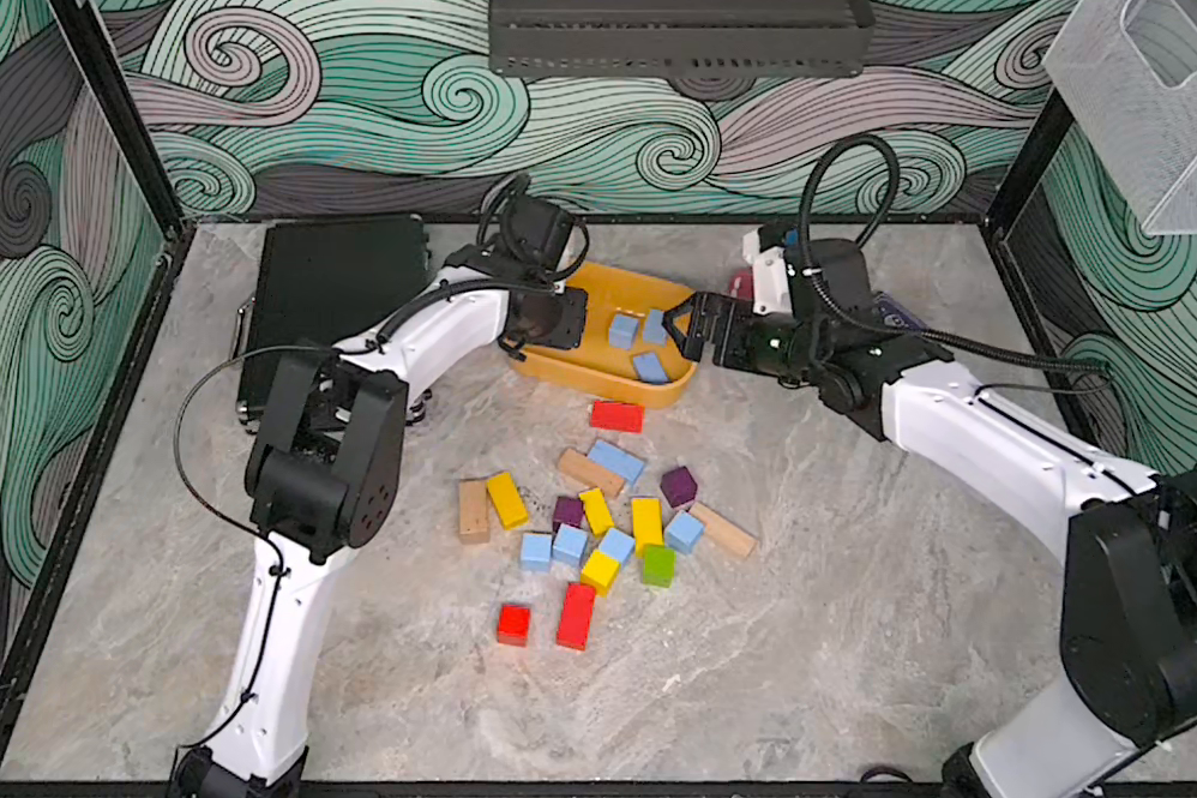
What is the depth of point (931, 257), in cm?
120.5
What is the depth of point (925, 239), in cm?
122.2
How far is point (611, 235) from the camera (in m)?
1.227
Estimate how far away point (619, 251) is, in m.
1.206
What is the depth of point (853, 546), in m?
0.927
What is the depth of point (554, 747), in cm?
80.1
